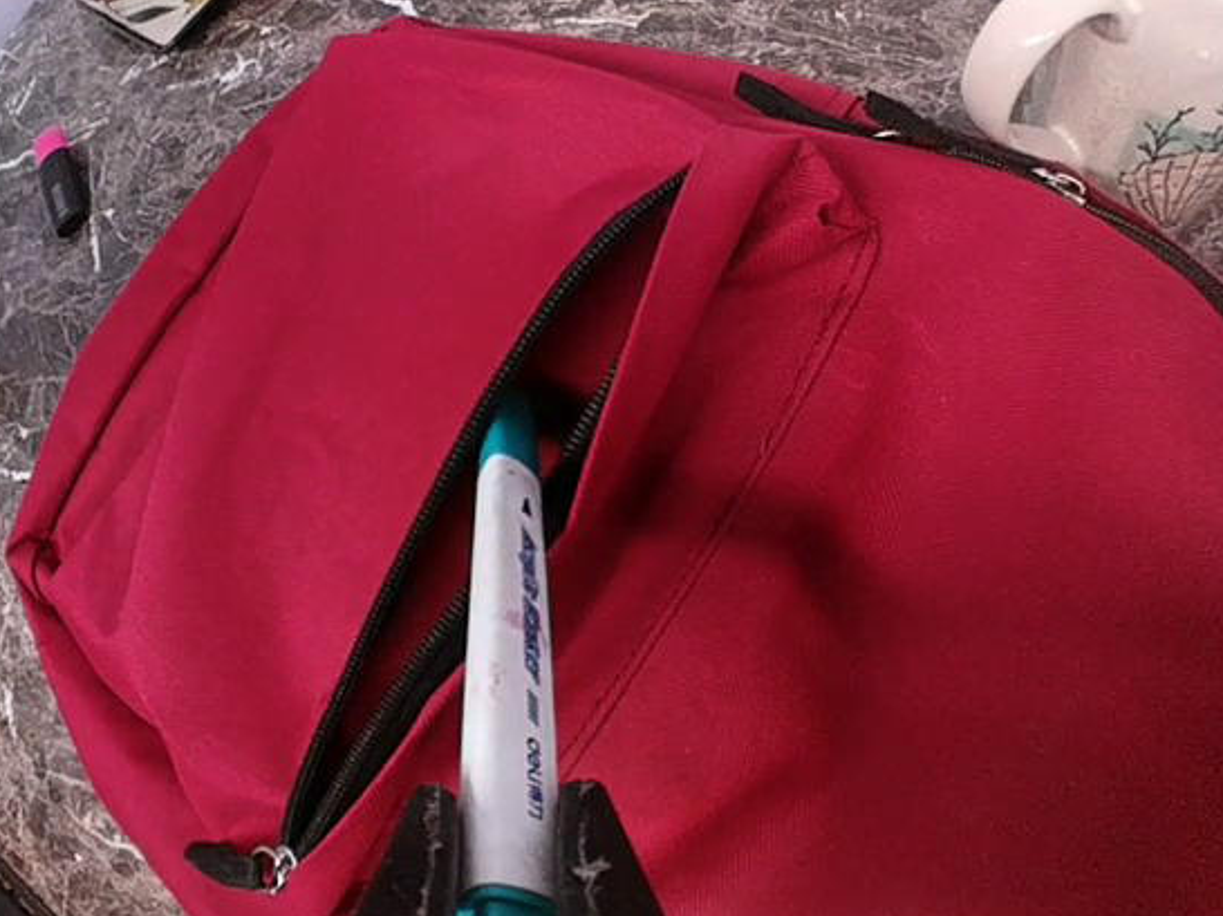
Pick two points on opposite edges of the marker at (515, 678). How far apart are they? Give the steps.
Actual size ≈ 1.2 cm
Opposite edges: (464, 678), (551, 679)
Apparent size = sqrt((551 - 464)^2 + (679 - 678)^2) = 87 px
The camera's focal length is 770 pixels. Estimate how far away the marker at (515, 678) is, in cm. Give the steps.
Distance from the camera = focal length * actual size / apparent size = 770 * 1.2 / 87 = 10.6 cm
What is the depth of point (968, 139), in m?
0.159
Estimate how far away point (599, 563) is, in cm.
15.9
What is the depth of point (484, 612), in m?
0.113
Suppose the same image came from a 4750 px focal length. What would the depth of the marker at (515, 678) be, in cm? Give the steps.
Distance from the camera = focal length * actual size / apparent size = 4750 * 1.2 / 87 = 65.5 cm
